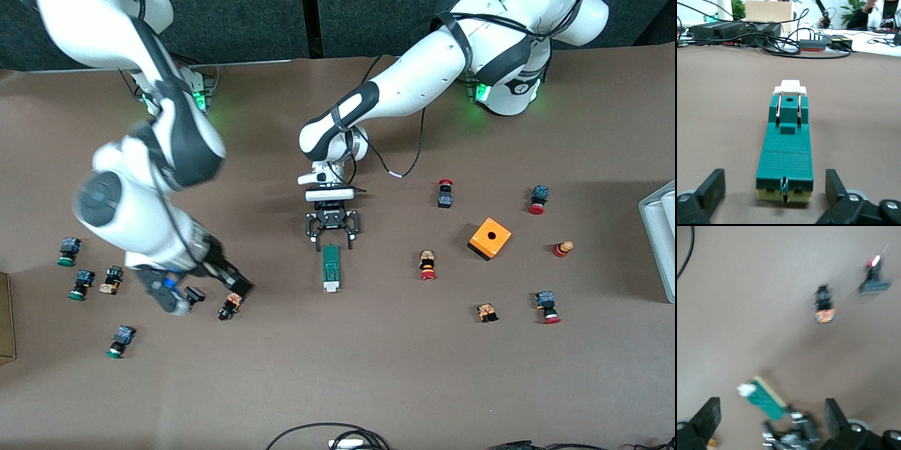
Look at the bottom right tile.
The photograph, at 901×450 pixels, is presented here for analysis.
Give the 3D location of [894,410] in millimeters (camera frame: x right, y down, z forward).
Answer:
(252, 174, 440)

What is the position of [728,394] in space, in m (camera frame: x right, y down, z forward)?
(-0.167, 0.155, 0.488)

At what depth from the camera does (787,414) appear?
0.481 meters

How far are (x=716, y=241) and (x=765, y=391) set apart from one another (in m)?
0.370

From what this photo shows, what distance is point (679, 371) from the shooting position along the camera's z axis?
49.0 cm

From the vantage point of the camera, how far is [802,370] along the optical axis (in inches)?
17.55

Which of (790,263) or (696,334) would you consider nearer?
(790,263)

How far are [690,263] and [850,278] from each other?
0.366 metres

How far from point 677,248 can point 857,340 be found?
0.468m

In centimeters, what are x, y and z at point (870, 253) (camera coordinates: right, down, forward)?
(16.2, -16.9, 36.7)

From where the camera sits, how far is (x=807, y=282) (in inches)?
15.53

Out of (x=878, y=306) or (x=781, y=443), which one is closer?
(x=878, y=306)

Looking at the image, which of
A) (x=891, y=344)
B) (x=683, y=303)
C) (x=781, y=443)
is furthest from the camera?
(x=781, y=443)

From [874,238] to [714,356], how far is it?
451mm

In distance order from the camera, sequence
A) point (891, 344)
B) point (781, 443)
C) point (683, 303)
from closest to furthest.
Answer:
point (891, 344) → point (683, 303) → point (781, 443)

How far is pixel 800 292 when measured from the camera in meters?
0.401

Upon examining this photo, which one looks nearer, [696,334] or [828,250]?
[828,250]

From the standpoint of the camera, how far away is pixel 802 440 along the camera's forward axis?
0.477 meters

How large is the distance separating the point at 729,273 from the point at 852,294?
0.911ft

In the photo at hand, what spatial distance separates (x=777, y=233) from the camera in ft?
1.239

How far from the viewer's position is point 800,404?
470 mm

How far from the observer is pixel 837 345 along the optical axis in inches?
16.53

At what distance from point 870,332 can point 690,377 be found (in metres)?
0.479
